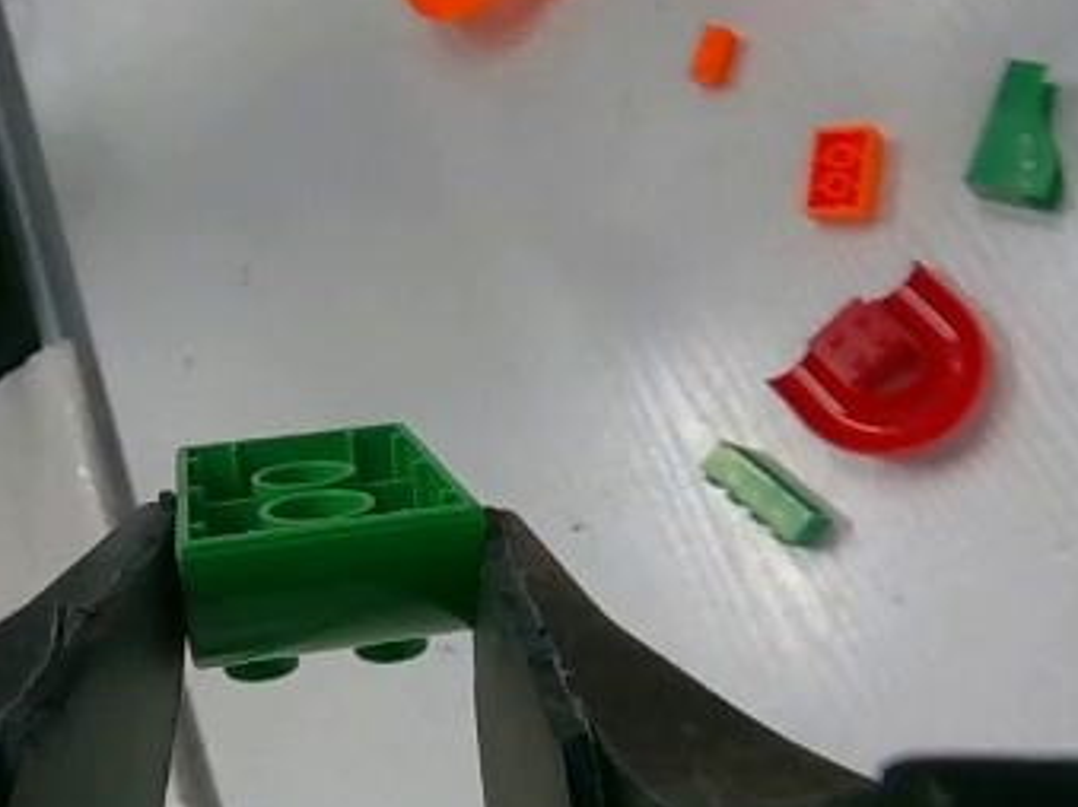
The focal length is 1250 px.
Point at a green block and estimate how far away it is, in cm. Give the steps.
Pixel: (1019, 163)
Endpoints: (1015, 61), (1015, 204)
Span in the image = 204 - 61 = 143 px
True span ≈ 3.5 cm
Depth = focal length · true span / span in the image = 1250 · 3.5 / 143 = 30.6 cm
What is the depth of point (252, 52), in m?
0.495
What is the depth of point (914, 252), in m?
0.325
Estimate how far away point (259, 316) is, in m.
0.467
